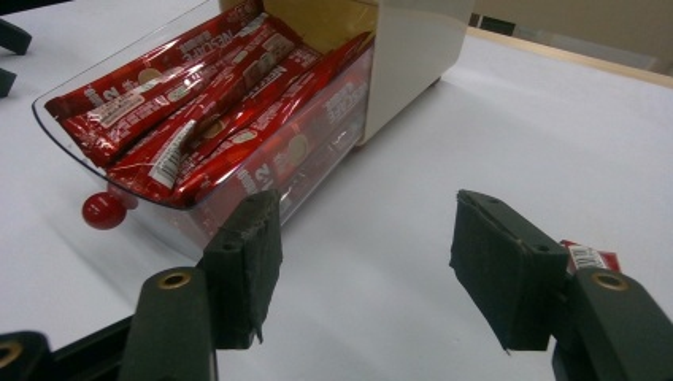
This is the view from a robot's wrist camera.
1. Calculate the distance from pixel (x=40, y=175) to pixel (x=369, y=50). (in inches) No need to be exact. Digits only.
9
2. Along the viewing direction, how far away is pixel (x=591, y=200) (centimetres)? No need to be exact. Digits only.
22
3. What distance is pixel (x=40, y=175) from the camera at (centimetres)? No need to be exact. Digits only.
22
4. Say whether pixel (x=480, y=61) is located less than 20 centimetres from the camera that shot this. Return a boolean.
False
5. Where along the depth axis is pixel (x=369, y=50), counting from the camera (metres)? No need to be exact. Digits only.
0.18
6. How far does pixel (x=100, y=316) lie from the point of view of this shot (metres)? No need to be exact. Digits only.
0.16
